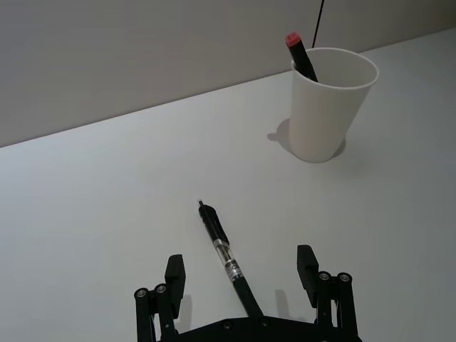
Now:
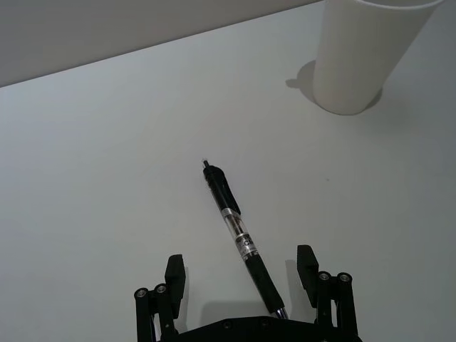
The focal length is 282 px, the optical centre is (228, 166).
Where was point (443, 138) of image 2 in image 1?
[397, 181]
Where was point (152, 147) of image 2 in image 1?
[156, 189]
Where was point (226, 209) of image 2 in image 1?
[217, 240]
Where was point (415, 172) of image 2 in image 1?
[374, 209]
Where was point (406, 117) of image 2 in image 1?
[367, 164]
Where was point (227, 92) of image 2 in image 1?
[218, 145]
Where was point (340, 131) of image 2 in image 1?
[312, 176]
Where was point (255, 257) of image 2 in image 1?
[241, 279]
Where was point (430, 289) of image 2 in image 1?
[387, 305]
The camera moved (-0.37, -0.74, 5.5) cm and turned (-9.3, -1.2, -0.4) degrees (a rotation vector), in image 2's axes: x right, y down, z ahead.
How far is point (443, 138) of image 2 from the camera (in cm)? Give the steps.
In image 1: (397, 181)
Lens distortion: small
Without the rotation = (397, 181) rotated by (9.3, 1.2, 0.4) degrees = (406, 136)
Disparity in x = 406 - 443 = -37 px
Pixels from centre = 406 - 228 = 178 px
Depth = (focal length * move right - pixels from centre * move ahead) / disparity = (282 * (-0.37) - 178 * 5.5) / (-37) = (-104.34 - 979) / (-37) = -1083.34 / (-37) = 29.3 cm
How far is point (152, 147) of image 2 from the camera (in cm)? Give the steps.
In image 1: (156, 189)
Lens distortion: small
Without the rotation = (156, 189) rotated by (9.3, 1.2, 0.4) degrees = (162, 143)
Disparity in x = 162 - 152 = 10 px
Pixels from centre = 162 - 228 = -66 px
Depth = (focal length * move right - pixels from centre * move ahead) / disparity = (282 * (-0.37) - (-66) * 5.5) / 10 = (-104.34 - (-363)) / 10 = 258.66 / 10 = 25.9 cm
